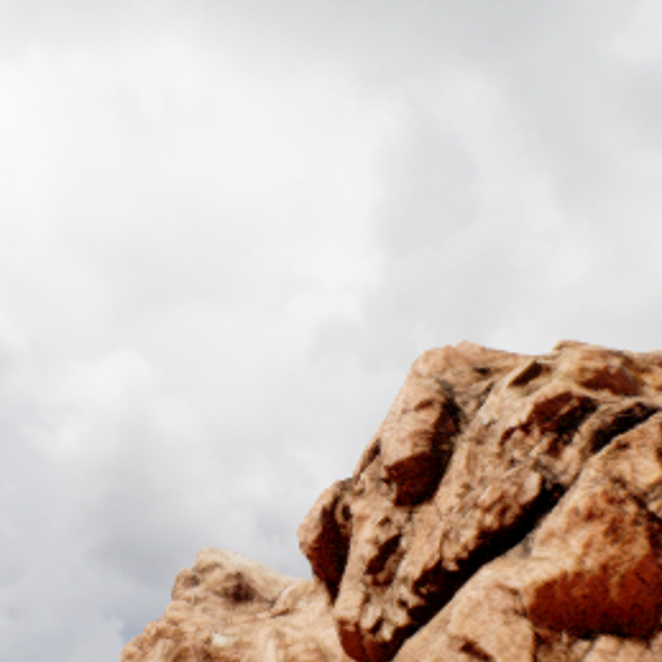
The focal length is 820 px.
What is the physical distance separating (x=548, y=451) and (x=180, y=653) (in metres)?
18.2

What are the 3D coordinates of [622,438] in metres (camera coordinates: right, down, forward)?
(7.64, 3.11, 22.39)

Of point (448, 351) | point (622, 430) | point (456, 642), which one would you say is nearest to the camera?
point (456, 642)

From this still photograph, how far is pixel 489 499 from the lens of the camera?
72.2 ft

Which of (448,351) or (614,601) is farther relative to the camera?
(448,351)

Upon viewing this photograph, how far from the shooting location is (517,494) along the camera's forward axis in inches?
863

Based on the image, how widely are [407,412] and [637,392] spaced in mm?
7103

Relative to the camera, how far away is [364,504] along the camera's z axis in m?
25.1

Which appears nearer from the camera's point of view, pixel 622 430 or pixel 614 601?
pixel 614 601

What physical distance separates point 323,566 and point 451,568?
995cm

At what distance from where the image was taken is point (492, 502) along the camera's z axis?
21954mm

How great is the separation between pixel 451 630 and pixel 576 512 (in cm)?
437

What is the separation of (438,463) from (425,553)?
3015mm

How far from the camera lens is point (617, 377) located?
25.9 metres

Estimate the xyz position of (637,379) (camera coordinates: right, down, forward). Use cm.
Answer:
(946, 185, 2672)

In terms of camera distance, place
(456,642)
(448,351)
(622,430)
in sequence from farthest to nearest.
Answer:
(448,351)
(622,430)
(456,642)

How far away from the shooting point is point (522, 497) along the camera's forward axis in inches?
862

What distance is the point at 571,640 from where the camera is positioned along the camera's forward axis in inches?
748

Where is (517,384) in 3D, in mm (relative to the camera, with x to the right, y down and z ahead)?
(5461, 1888, 25108)

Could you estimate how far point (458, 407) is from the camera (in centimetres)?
2599

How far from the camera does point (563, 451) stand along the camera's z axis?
23.0 m

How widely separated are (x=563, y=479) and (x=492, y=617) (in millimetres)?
4866
